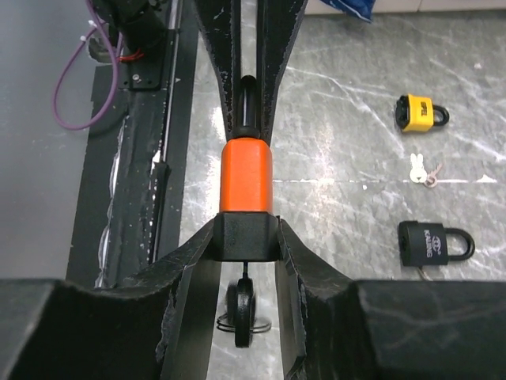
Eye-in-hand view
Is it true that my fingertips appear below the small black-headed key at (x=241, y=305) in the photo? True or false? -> false
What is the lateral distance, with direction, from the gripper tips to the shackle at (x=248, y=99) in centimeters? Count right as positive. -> 0.1
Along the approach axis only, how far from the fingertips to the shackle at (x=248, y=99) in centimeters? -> 2.3
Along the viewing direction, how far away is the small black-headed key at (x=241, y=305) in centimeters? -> 10.0
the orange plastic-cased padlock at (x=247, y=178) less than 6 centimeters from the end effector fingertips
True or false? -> true
